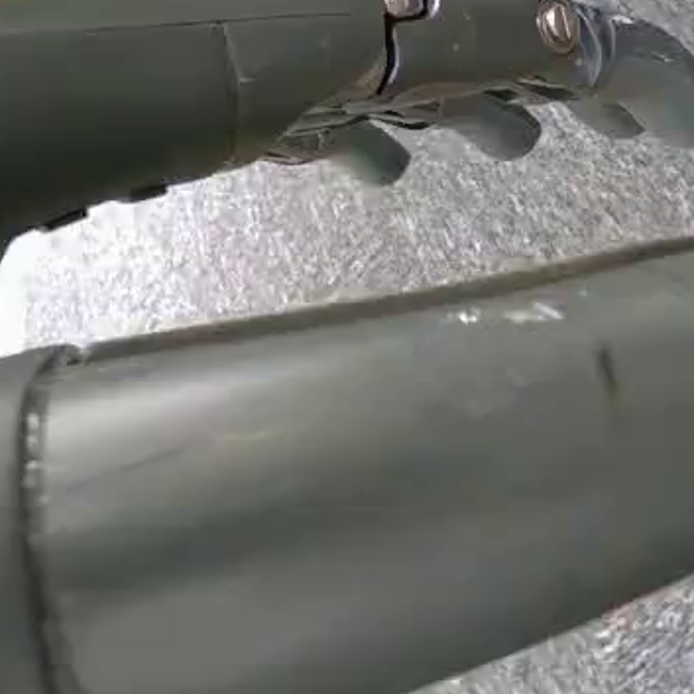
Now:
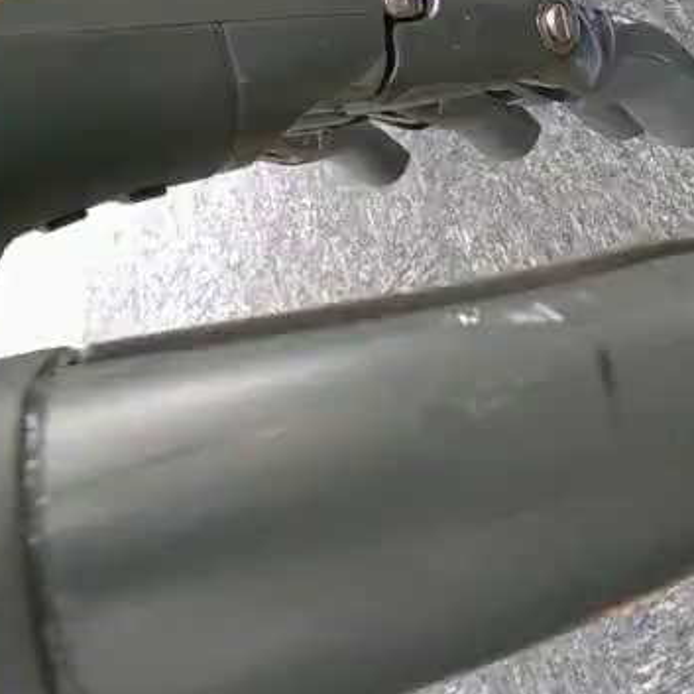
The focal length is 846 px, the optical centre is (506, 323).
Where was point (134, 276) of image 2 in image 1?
[75, 281]
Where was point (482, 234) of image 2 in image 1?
[426, 221]
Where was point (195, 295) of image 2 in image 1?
[139, 298]
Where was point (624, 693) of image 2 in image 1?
[586, 658]
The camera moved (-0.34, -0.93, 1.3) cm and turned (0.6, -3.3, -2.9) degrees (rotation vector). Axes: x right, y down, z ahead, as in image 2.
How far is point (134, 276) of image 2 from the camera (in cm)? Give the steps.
Same point in image 1: (75, 281)
Lens distortion: small
Without the rotation = (75, 281) rotated by (-0.6, 3.3, 2.9) degrees = (137, 271)
Parallax in y = 271 − 276 = -5 px, too small to triangulate
Estimated depth ≈ 170.0 cm
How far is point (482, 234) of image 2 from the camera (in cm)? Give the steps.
Same point in image 1: (426, 221)
Lens distortion: small
Without the rotation = (426, 221) rotated by (-0.6, 3.3, 2.9) degrees = (480, 228)
Parallax in y = 228 − 234 = -6 px, too small to triangulate
Estimated depth ≈ 96.3 cm
